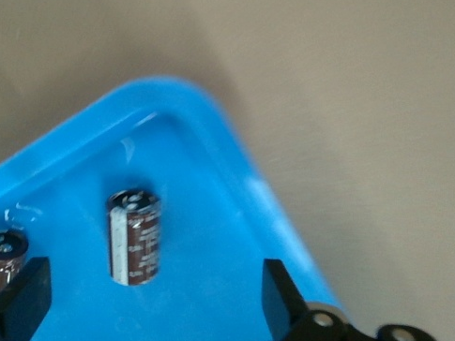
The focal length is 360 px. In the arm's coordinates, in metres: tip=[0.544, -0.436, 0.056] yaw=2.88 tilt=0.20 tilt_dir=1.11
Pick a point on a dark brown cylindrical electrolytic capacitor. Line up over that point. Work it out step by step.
Dark brown cylindrical electrolytic capacitor: pixel (133, 210)
Going straight down, the gripper lands at: (166, 217)
Gap right in the image ~ -0.018 m
Gap up in the image ~ 0.012 m
Image right, in the arm's axes = (cos(yaw), sin(yaw)) = (cos(2.88), sin(2.88)) = (-0.966, 0.259)
Image up, in the arm's axes = (-sin(yaw), cos(yaw)) = (-0.259, -0.966)
Move = gap right * image right + gap up * image up = -0.018 * (-0.966, 0.259) + 0.012 * (-0.259, -0.966) = (0.014, -0.016) m
New position = tip + move = (0.544, -0.436) + (0.014, -0.016) = (0.558, -0.452) m
Distance to move = sqrt(0.014**2 + (-0.016)**2) = 0.021 m
Lined up already (within 0.02 m)? 0.021 >= 0.02, so no
